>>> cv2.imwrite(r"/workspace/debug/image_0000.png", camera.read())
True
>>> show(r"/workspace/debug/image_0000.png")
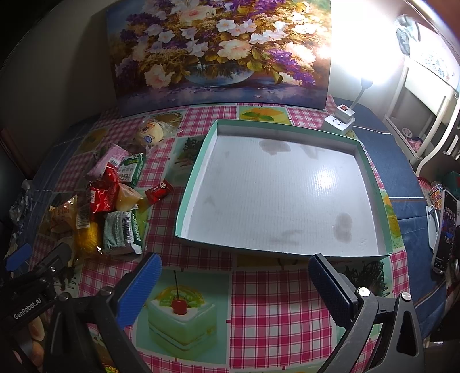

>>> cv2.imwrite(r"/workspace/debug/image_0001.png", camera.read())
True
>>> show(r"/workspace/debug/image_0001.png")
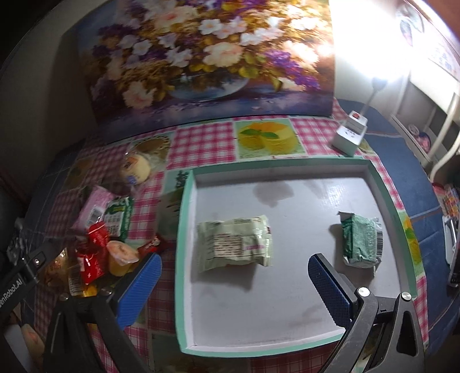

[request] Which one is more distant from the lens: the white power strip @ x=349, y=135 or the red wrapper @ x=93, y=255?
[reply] white power strip
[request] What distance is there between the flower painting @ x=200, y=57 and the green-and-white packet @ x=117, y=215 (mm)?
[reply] 327
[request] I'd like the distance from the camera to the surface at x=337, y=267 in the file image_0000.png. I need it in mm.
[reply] 192
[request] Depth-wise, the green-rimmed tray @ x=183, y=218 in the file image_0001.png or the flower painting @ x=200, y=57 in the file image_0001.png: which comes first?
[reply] green-rimmed tray
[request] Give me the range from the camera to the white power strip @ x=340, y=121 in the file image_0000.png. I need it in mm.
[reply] 310
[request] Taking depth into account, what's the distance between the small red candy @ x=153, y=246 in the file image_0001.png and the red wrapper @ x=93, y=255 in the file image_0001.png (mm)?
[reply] 86
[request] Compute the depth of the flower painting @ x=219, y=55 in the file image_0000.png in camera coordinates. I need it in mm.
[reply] 310
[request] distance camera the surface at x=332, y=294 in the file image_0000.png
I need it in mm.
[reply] 68
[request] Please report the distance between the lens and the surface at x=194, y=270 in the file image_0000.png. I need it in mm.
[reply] 202
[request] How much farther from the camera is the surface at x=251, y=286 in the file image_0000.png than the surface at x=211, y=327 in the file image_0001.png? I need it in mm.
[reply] 30
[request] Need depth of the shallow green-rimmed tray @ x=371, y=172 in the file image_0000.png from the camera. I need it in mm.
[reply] 239
